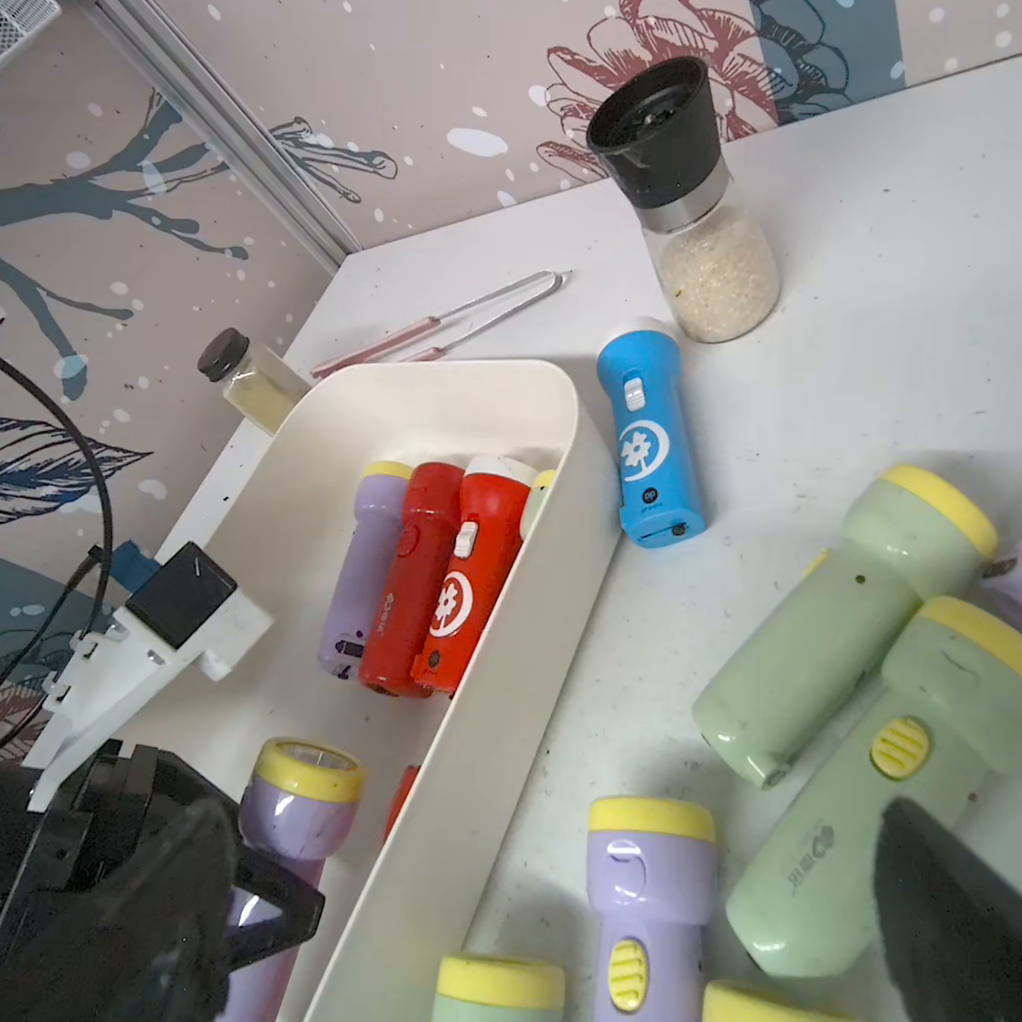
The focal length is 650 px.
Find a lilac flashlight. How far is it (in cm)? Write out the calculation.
Location: (650, 872)
Edges: (602, 921), (708, 921)
Apparent size = 708 - 602 = 106 px
True size ≈ 3.4 cm
Distance from the camera = focal length × true size / apparent size = 650 × 3.4 / 106 = 20.8 cm
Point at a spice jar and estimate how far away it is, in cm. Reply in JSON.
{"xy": [650, 138], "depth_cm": 28.8}
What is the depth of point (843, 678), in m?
0.226
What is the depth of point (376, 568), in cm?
37.8
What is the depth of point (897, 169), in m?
0.381
